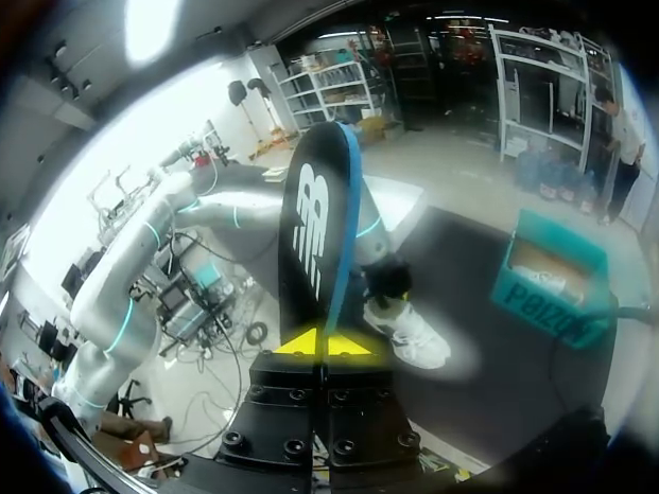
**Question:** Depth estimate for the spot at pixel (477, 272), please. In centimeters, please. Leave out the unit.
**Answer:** 60.6

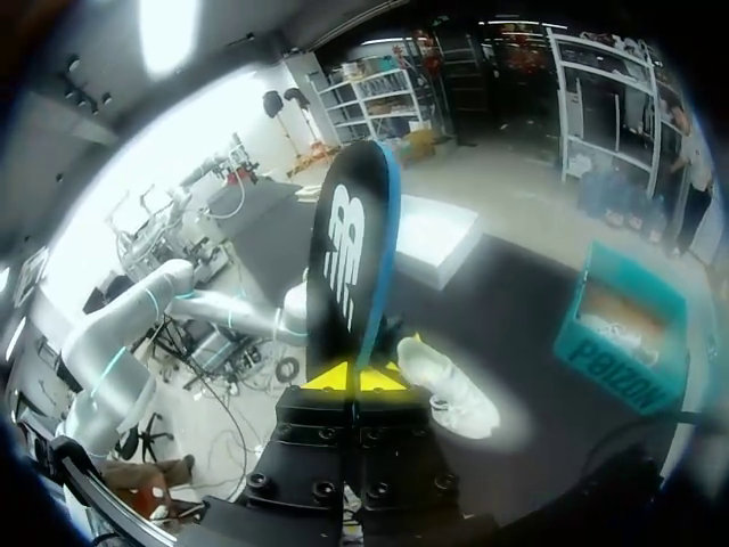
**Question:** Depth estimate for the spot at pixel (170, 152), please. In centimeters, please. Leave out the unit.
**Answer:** 268.2

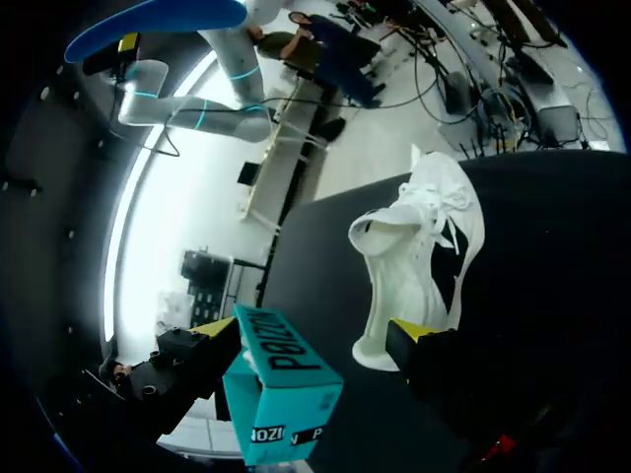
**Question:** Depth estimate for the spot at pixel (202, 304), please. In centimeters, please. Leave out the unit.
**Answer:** 243.0

